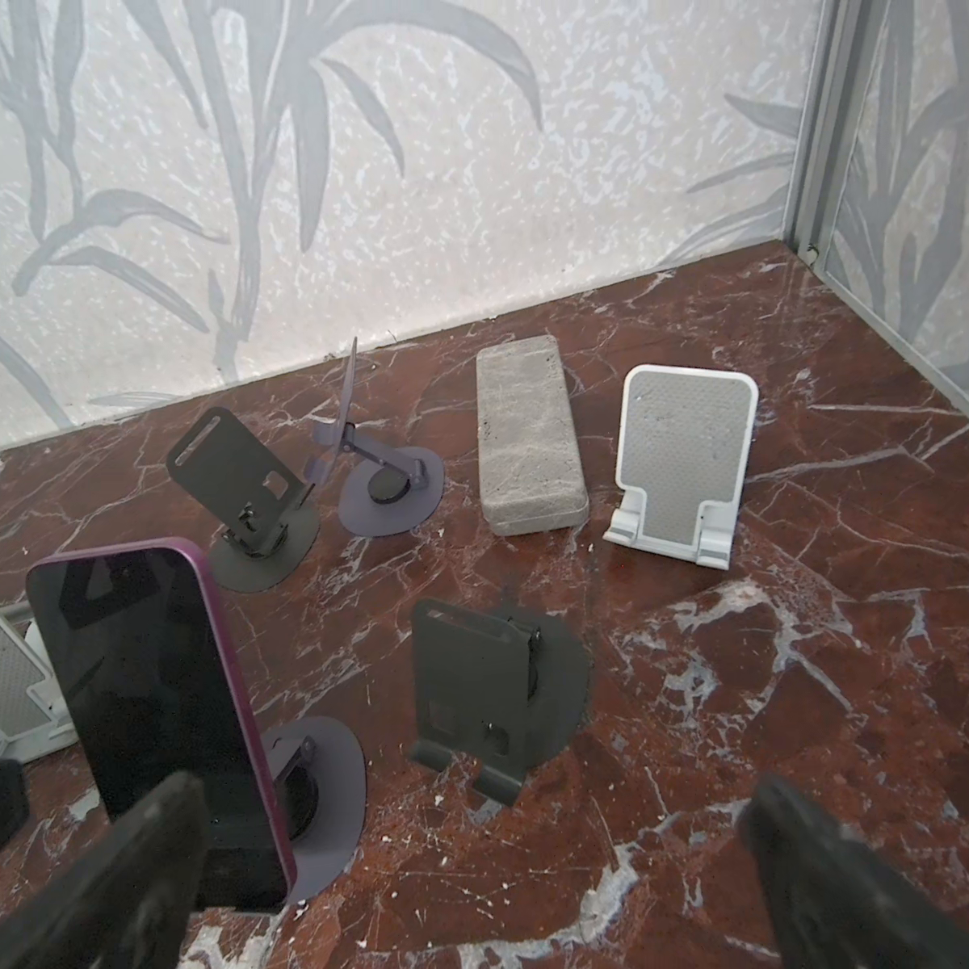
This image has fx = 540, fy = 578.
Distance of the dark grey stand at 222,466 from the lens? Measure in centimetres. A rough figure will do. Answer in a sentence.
Looking through the camera, the dark grey stand at 222,466 is about 35 cm away.

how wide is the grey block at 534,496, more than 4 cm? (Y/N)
Y

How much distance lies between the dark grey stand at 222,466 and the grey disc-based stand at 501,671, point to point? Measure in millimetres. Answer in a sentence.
The direct distance between the dark grey stand at 222,466 and the grey disc-based stand at 501,671 works out to 224 mm.

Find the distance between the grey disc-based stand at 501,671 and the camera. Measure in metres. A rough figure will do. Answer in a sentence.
From where the picture was taken, the grey disc-based stand at 501,671 is about 0.24 m away.

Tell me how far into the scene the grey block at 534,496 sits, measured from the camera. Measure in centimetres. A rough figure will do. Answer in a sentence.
In camera coordinates, the grey block at 534,496 has a depth of 34 cm.

